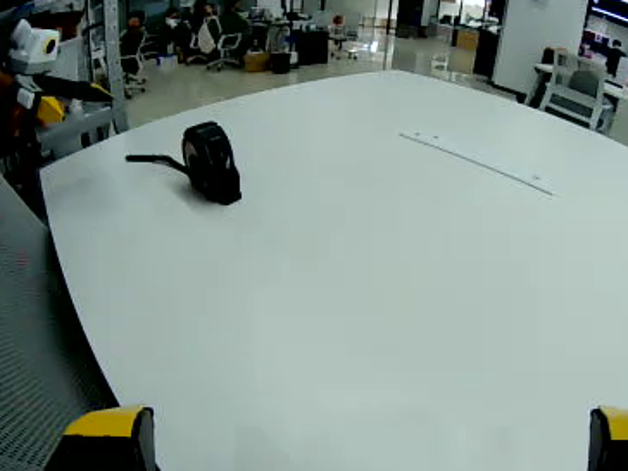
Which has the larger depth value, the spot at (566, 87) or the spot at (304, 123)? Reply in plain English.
The more distant is the spot at (566, 87).
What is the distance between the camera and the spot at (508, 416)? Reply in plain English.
The camera is 21.3 centimeters from the spot at (508, 416).
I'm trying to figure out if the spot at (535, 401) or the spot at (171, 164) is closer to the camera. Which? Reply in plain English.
The spot at (535, 401), by the look of it.
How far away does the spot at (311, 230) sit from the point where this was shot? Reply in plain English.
The spot at (311, 230) sits about 40.2 centimeters away.
